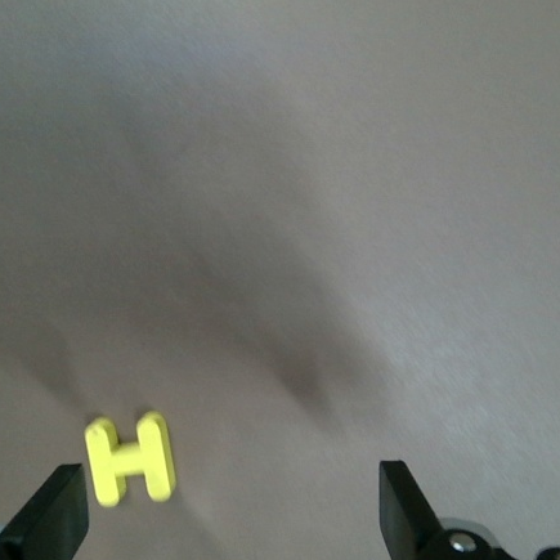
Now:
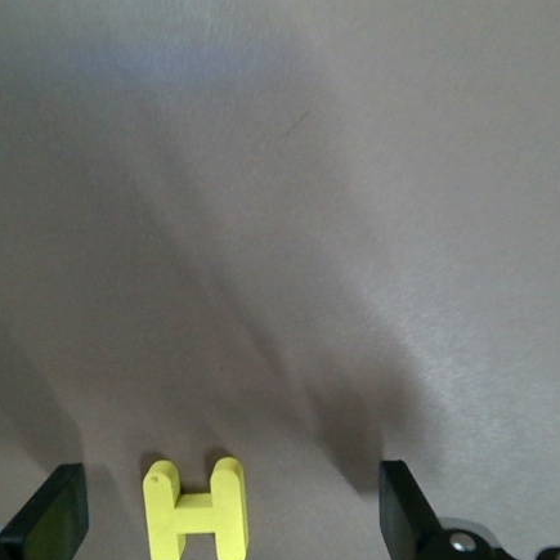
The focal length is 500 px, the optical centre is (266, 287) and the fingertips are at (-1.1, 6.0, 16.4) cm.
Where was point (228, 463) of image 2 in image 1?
[151, 418]
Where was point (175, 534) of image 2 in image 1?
[114, 476]
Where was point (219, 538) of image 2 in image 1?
[148, 478]
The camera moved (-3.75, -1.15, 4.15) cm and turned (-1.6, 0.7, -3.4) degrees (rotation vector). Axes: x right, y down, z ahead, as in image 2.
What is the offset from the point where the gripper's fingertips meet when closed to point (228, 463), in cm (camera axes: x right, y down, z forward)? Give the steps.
Match in image 1: (151, 418)
Lens distortion: small
Corrected for the turn = (151, 418) rotated by (1.6, -0.7, 3.4) degrees = (138, 396)
Shift in x = 138 - 228 = -90 px
Pixels from centre = 138 - 266 = -128 px
Depth = (focal length * move right - pixels from centre * move ahead) / shift = (500 * (-3.75) - (-128) * 4.15) / (-90) = (-1875 - (-531.2)) / (-90) = -1343.8 / (-90) = 14.9 cm
Right of the camera = (x - centre x) * depth / focal length = (228 - 266) * 14.9 / 500 = -1.1 cm
Down from the camera = (y - centre y) * depth / focal length = (463 - 287) * 14.9 / 500 = 5.2 cm
Offset = (right, down, depth) - fingertips = (-1.1, 5.2, 14.9) - (-1.1, 6.0, 16.4) = (0.0, -0.8, -1.5) cm
Is that point where the fingertips would close? yes
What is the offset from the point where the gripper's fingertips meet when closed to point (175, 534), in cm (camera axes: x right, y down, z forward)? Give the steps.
Match in image 1: (114, 476)
Lens distortion: small
Corrected for the turn = (114, 476) rotated by (1.6, -0.7, 3.4) degrees = (98, 451)
Shift in y = 451 - 534 = -83 px
Pixels from centre = 451 - 287 = 164 px
Depth = (focal length * move down - pixels from centre * move ahead) / shift = (500 * (-1.15) - 164 * 4.15) / (-83) = (-575 - 680.6) / (-83) = -1255.6 / (-83) = 15.1 cm
Right of the camera = (x - centre x) * depth / focal length = (175 - 266) * 15.1 / 500 = -2.7 cm
Down from the camera = (y - centre y) * depth / focal length = (534 - 287) * 15.1 / 500 = 7.5 cm
Offset = (right, down, depth) - fingertips = (-2.7, 7.5, 15.1) - (-1.1, 6.0, 16.4) = (-1.6, 1.5, -1.3) cm
Is that point where the fingertips would close? maybe
